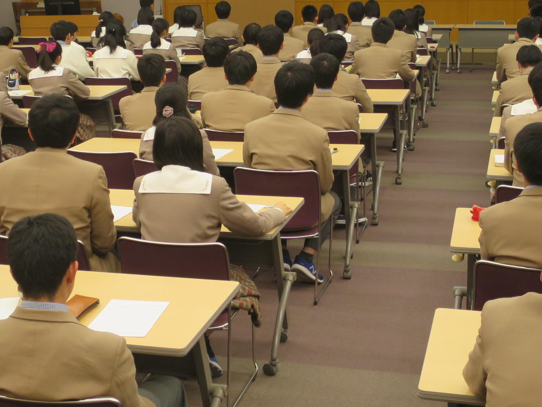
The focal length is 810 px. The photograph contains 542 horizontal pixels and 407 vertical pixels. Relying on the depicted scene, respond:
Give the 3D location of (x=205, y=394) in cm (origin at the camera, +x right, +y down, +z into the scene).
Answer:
(-22, 63, 272)

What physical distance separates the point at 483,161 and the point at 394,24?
2326 millimetres

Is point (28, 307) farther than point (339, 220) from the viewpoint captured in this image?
No

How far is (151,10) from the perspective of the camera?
9.88 m

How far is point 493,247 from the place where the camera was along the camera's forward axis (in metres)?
2.91

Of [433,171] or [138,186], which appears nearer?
[138,186]

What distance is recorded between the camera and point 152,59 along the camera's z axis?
4.95m

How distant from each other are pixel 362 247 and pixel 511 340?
3243 millimetres

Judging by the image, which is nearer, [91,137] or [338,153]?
[338,153]

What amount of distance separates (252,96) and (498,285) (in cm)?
256

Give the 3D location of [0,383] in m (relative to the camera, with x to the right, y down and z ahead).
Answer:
(-0.66, 0.43, 1.97)

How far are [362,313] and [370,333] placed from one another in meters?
0.25

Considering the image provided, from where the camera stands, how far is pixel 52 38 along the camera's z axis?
10393 millimetres

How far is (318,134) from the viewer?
4.09 metres

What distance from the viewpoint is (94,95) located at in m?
6.76

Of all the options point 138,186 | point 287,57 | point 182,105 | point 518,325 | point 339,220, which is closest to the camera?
point 518,325

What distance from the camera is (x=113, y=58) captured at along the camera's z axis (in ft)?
25.4

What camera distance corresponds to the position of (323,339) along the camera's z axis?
3953 mm

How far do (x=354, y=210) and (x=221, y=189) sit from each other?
1.64 m

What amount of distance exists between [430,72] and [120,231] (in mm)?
6720

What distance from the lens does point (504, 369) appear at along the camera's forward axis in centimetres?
191

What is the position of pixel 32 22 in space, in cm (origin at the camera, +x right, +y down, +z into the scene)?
(-353, -267, 1169)

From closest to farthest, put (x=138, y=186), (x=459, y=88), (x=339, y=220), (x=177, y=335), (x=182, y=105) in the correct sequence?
(x=177, y=335) < (x=138, y=186) < (x=182, y=105) < (x=339, y=220) < (x=459, y=88)
